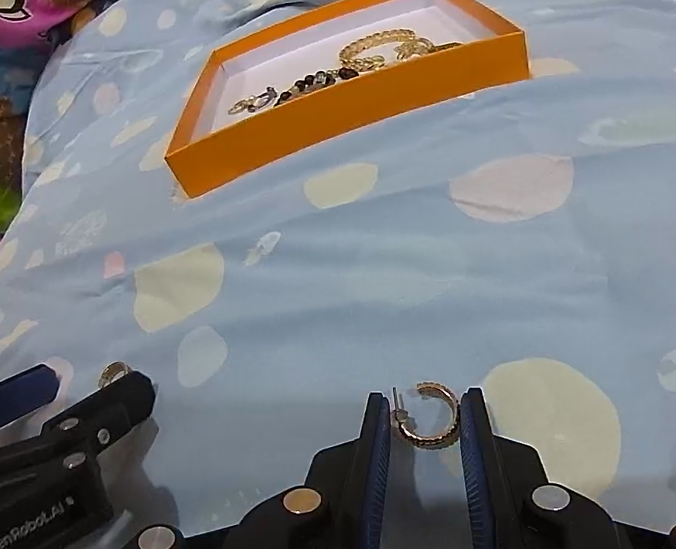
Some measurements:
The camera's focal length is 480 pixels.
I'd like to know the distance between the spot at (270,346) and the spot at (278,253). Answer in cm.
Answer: Just about 4.8 cm.
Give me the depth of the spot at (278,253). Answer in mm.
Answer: It's roughly 201 mm from the lens.
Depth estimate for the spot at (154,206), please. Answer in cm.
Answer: The spot at (154,206) sits about 28.4 cm away.
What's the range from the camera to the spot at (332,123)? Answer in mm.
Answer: The camera is 245 mm from the spot at (332,123).
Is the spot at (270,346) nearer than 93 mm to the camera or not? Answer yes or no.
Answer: no
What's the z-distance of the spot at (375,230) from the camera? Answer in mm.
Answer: Roughly 188 mm.
